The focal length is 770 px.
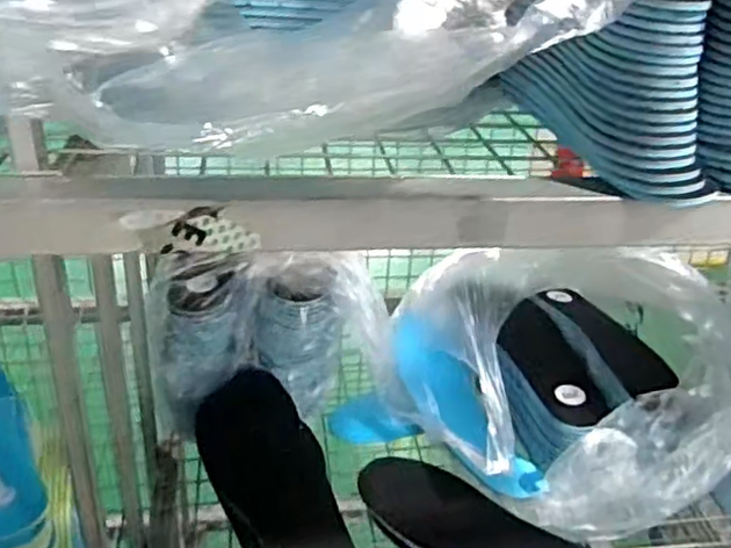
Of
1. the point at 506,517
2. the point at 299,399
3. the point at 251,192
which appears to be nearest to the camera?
the point at 251,192

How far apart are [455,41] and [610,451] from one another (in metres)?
0.438

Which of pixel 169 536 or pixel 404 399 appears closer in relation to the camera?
pixel 169 536

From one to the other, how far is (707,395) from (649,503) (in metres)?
0.116

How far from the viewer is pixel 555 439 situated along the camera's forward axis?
2.268ft

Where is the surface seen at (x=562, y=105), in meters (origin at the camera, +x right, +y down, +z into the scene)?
(0.094, -0.081, 0.364)

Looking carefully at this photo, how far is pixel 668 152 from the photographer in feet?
1.154

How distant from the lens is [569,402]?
0.704 meters

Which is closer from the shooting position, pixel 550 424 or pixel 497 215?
pixel 497 215

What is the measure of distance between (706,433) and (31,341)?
2.492 ft

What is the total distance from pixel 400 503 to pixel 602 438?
0.587 feet

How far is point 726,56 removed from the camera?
1.133 feet

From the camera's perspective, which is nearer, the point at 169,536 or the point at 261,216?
the point at 261,216

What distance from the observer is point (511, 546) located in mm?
632

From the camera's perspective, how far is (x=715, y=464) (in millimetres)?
619

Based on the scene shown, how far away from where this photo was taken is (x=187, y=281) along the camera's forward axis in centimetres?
68.7

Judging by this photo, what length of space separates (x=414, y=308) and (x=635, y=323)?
0.250 m

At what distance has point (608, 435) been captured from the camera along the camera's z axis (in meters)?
0.628

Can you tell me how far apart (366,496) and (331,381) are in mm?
118

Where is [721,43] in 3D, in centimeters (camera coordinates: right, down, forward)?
(16.2, -10.5, 34.4)

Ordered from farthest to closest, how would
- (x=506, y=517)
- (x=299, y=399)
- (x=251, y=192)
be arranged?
(x=299, y=399) > (x=506, y=517) > (x=251, y=192)

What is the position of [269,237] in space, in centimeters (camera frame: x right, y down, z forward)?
(-4.0, -1.6, 32.7)

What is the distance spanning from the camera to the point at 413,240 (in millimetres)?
336
